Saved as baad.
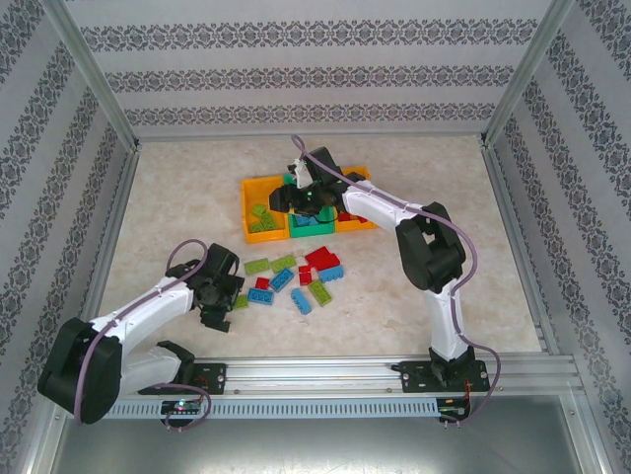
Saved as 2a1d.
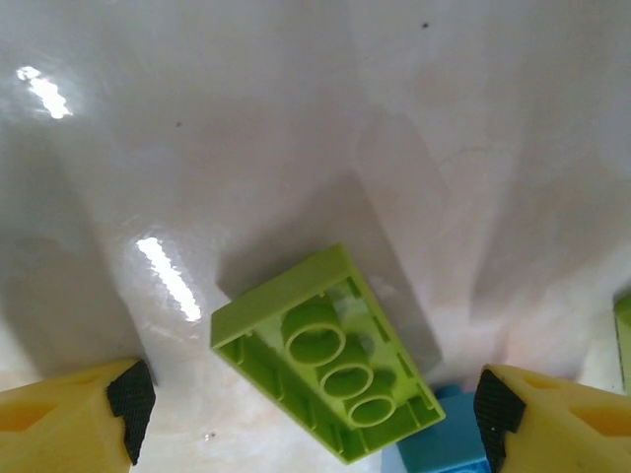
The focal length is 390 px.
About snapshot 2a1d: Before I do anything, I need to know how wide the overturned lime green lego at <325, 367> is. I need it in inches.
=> 1.2
